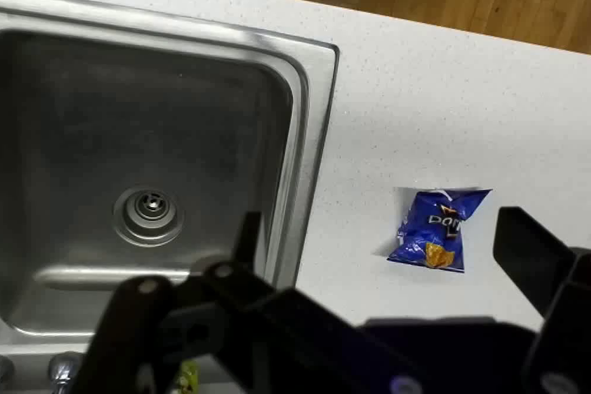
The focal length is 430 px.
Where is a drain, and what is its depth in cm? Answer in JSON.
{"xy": [146, 215], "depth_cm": 73.9}
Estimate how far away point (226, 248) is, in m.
0.756
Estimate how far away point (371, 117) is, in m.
0.576
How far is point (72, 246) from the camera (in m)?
0.702
